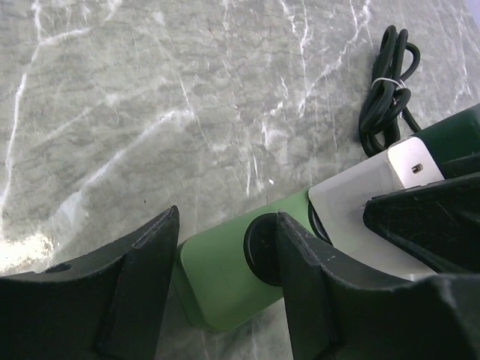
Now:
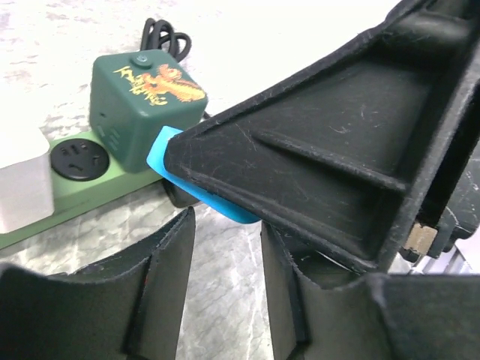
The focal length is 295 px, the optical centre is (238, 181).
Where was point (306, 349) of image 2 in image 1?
on the gripper
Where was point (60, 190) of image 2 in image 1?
hidden
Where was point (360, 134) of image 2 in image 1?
out of view
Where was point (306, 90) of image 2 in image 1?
moved
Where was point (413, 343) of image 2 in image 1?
on the gripper
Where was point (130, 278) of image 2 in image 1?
on the gripper
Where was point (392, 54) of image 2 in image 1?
moved
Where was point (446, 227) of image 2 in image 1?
out of view
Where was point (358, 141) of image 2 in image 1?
out of view
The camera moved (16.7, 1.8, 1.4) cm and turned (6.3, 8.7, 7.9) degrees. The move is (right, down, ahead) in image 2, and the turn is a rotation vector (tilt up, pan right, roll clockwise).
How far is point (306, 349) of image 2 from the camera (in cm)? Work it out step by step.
In image 1: it moves with the camera, so can't triangulate
Depth ≈ 6.5 cm
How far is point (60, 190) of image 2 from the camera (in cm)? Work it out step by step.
In image 1: hidden, so can't triangulate
Depth ≈ 17.9 cm
